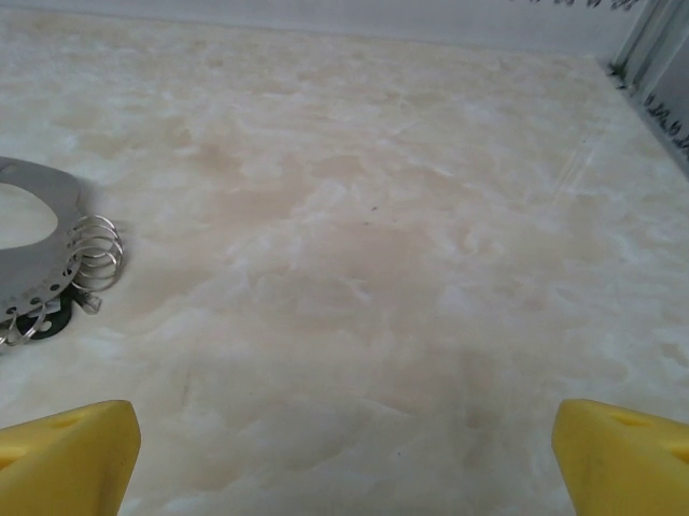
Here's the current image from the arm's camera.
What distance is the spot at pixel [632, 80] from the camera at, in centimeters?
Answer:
46.0
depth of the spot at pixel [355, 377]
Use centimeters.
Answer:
18.9
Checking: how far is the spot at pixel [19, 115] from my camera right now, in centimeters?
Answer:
30.2
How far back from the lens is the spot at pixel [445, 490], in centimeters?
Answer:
16.1
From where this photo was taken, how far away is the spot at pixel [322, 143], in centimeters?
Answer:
30.4
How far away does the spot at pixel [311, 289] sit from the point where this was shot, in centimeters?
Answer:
21.9
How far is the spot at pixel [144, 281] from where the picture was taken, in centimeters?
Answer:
21.5
